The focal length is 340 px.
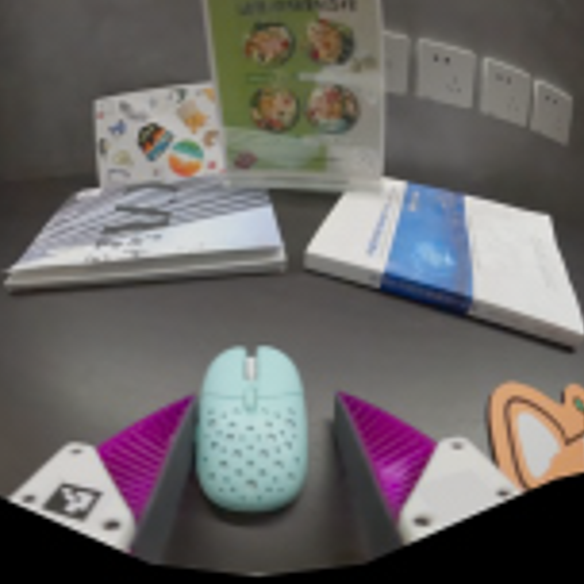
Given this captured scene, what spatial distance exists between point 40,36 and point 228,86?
44.7cm

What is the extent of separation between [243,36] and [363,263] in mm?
300

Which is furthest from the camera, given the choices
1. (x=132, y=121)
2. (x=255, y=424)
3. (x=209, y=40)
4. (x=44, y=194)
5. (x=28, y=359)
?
(x=44, y=194)

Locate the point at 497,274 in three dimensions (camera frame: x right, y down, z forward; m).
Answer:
(0.203, -0.014, 0.284)

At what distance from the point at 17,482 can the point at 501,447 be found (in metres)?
0.317

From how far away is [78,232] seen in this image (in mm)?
338

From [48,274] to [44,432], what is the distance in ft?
0.584

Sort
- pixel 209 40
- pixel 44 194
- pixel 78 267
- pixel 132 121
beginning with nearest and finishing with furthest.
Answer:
pixel 78 267, pixel 209 40, pixel 132 121, pixel 44 194

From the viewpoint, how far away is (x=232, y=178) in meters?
0.435

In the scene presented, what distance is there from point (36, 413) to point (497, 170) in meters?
0.633

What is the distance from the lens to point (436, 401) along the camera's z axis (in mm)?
209

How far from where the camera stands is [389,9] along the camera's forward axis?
0.315m

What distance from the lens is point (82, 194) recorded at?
42.9cm

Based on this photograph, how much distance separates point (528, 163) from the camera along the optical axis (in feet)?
1.344

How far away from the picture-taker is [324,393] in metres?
0.215

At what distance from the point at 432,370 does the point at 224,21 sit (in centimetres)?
42.7

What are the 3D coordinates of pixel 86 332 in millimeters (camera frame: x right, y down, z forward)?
(-168, 36, 240)

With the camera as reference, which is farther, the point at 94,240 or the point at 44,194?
the point at 44,194

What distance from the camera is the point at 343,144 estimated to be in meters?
0.385

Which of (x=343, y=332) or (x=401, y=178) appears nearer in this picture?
(x=343, y=332)

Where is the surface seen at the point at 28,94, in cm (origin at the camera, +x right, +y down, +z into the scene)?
(-51.7, -39.2, 41.9)

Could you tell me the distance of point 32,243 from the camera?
0.318 m
